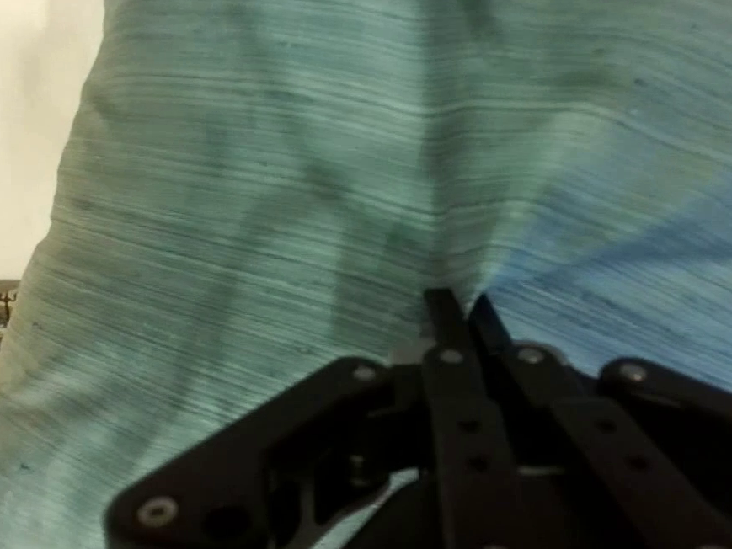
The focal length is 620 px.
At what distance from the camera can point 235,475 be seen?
0.09 m

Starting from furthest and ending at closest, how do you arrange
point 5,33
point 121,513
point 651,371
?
point 5,33 > point 651,371 > point 121,513

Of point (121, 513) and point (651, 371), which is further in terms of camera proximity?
point (651, 371)

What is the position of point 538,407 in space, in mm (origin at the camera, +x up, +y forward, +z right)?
(-23, 109, 30)

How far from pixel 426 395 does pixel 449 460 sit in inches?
0.77

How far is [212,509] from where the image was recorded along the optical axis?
8.6 centimetres

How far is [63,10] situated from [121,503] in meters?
0.35

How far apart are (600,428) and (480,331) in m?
0.05

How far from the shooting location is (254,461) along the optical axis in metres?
0.09

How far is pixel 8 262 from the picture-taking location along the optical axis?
37.9cm

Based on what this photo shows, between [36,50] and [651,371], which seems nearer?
[651,371]

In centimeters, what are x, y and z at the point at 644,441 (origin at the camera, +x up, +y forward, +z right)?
(-2.5, 9.5, 4.2)

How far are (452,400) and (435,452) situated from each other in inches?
0.58

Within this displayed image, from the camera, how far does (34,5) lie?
0.34 metres

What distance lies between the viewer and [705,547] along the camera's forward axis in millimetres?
73

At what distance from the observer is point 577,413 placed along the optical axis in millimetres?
102

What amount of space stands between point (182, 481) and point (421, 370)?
5.2cm

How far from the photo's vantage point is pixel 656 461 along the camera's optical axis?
91 mm

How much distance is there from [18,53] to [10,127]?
0.04m

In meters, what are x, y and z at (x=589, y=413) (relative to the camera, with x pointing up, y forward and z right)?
(-0.022, 0.102, 0.036)

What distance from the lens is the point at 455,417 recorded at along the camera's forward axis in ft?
0.33

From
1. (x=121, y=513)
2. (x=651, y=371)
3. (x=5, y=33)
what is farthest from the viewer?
(x=5, y=33)
